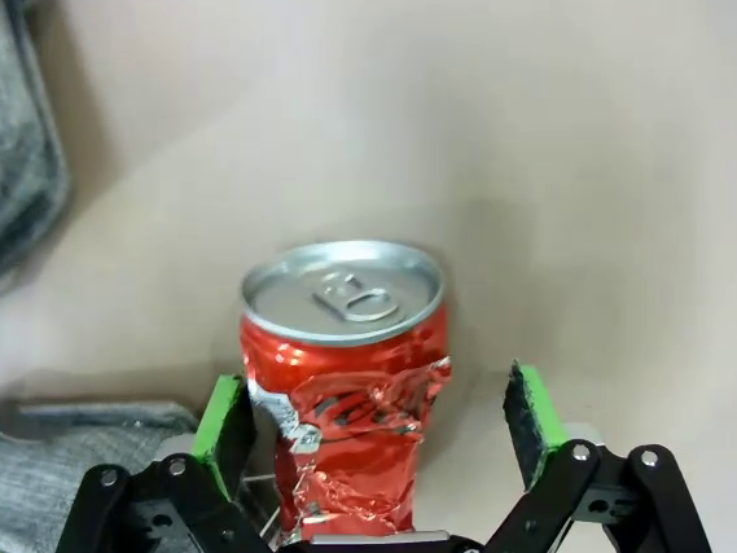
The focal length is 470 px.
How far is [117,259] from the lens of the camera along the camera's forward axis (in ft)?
0.494

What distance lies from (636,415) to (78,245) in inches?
8.87

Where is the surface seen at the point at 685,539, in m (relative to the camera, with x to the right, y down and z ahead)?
(0.063, 0.052, 0.067)

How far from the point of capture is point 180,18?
118 millimetres

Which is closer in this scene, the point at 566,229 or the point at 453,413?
the point at 566,229

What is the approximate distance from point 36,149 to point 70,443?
103 mm

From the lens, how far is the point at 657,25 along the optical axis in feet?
0.355

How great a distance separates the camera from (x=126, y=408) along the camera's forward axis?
162 mm

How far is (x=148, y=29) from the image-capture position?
119mm

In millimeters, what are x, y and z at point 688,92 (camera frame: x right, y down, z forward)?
(100, -57, 115)

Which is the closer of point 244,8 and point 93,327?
point 244,8

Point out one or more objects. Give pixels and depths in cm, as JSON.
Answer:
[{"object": "crushed red can", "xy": [341, 382], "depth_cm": 11.1}]

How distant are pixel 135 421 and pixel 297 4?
0.513ft

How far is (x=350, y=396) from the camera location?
11.4 cm

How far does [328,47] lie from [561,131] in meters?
0.071

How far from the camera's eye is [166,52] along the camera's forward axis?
0.122 m

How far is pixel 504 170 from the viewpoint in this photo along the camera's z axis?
0.430 ft

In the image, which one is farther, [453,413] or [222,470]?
[453,413]
